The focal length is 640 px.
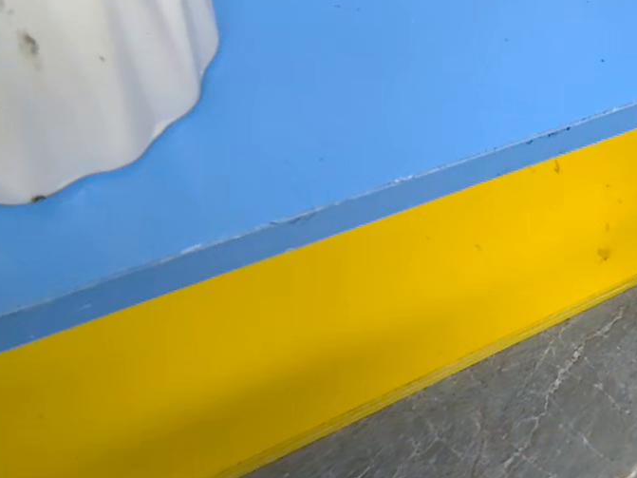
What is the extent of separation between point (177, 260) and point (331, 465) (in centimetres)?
14.2

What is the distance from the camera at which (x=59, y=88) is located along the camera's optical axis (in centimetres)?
14.9

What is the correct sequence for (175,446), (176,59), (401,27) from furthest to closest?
(175,446), (401,27), (176,59)

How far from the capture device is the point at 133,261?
15.7 cm

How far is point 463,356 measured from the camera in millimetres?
276

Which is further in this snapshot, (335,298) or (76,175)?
(335,298)

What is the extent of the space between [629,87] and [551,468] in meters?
0.157

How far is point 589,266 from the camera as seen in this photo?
0.944 feet

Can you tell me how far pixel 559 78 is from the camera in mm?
173

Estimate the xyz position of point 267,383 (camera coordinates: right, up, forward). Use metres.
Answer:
(-0.016, -0.054, 0.280)

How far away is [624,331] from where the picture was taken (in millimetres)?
280

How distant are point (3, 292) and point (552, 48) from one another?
0.143 m

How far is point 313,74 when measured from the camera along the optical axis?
17.9cm

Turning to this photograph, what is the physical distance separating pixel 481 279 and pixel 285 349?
8.9cm

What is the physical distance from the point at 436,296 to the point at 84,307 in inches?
6.48

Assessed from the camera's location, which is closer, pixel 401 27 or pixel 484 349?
pixel 401 27

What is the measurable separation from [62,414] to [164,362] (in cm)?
3.6

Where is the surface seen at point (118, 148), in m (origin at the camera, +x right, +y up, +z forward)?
(-0.040, 0.019, 0.164)

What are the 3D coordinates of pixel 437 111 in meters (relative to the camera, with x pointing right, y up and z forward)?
(0.032, 0.032, 0.170)

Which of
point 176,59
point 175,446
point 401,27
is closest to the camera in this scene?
point 176,59

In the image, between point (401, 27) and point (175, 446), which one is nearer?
point (401, 27)

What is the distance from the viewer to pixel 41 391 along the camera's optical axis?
0.292 meters

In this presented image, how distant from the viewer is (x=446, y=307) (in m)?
0.287
